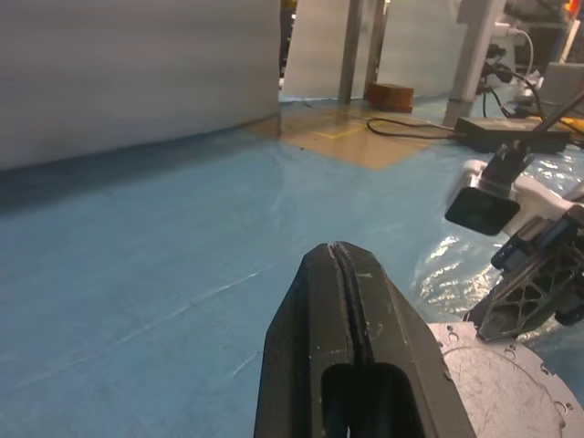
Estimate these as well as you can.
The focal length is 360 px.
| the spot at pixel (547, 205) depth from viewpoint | 213 mm |
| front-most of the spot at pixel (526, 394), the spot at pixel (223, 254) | the spot at pixel (526, 394) |
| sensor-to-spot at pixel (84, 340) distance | 249 mm |
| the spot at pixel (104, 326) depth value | 262 mm |
